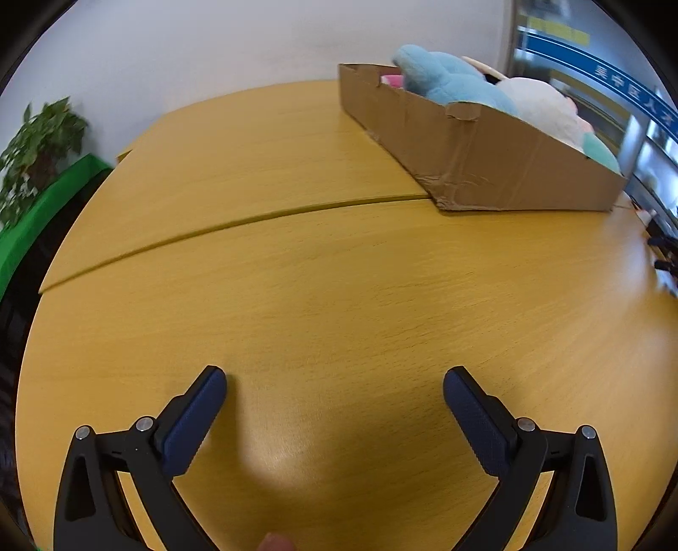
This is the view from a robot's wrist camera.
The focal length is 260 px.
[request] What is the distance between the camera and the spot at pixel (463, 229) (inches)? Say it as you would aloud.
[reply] Seven inches.
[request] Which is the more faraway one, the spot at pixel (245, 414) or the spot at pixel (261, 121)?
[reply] The spot at pixel (261, 121).
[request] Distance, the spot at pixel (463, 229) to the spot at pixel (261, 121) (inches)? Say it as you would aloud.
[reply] Fourteen inches.
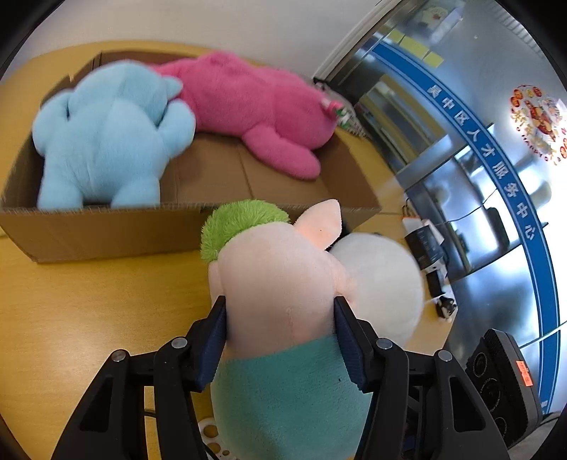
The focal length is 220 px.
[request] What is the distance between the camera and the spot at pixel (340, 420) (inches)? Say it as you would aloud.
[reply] Three inches.
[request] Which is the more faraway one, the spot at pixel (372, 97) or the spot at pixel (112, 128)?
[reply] The spot at pixel (372, 97).
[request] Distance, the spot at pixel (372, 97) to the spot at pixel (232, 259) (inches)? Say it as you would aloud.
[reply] Forty-two inches.
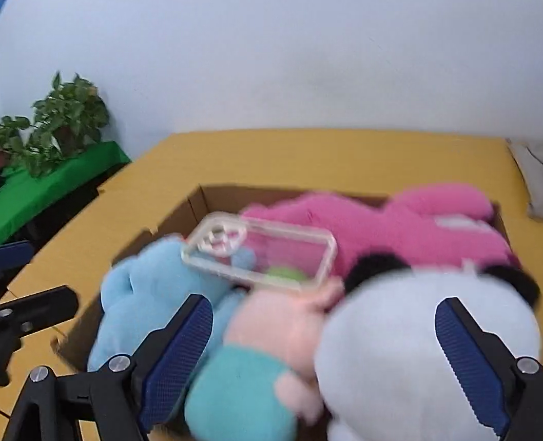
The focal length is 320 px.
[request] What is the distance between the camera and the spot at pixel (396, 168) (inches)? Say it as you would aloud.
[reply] Twenty-five inches.
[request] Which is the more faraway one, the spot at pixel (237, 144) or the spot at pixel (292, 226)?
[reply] The spot at pixel (237, 144).
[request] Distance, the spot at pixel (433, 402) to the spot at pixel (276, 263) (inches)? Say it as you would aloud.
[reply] Eight inches.
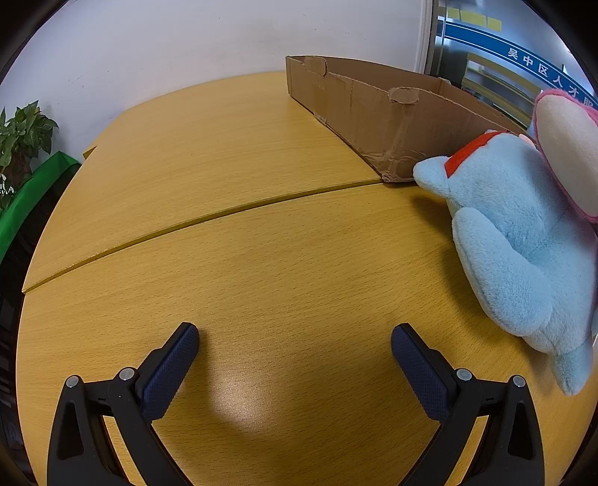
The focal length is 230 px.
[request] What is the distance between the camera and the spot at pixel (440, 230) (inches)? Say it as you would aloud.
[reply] Six inches.
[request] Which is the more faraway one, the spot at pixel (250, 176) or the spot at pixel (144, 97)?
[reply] The spot at pixel (144, 97).
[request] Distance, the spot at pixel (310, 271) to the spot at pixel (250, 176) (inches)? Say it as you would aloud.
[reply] Four inches.
